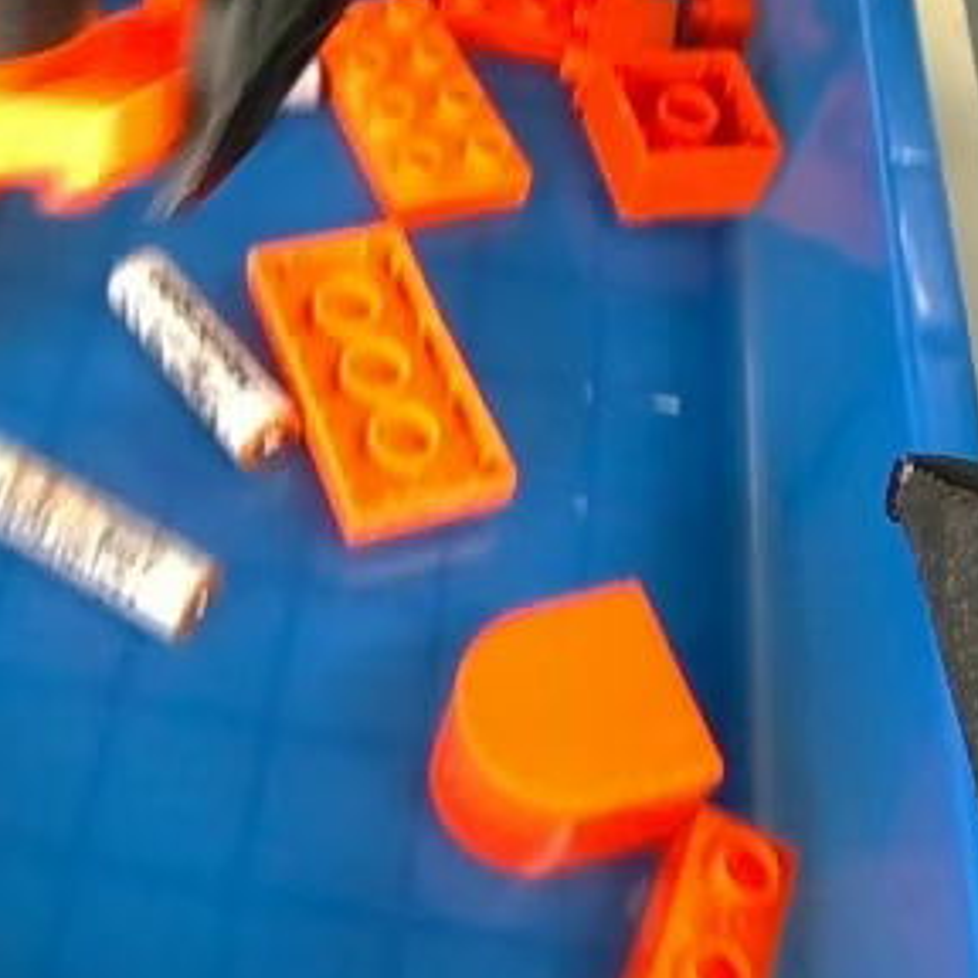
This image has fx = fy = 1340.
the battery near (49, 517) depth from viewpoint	222 mm.
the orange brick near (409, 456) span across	30 mm.
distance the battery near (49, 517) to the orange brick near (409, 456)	61 mm.
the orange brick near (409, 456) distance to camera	229 mm.
